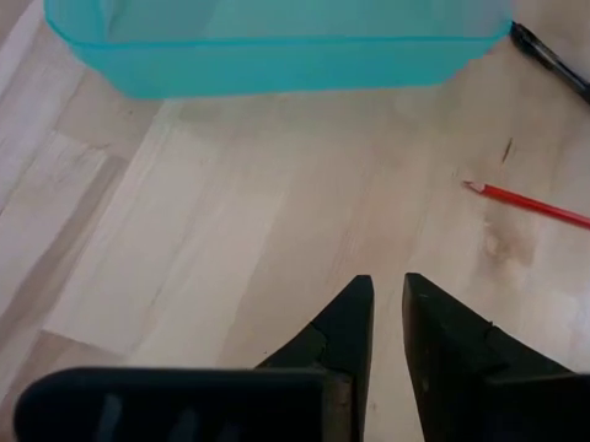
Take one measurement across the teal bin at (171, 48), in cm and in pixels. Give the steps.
Real span ≈ 23.3 cm
Edges: (71, 49), (487, 49)
Span in pixels = 487 − 71 = 416 px
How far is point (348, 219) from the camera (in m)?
0.274
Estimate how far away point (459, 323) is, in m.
0.075
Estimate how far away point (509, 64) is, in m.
0.331
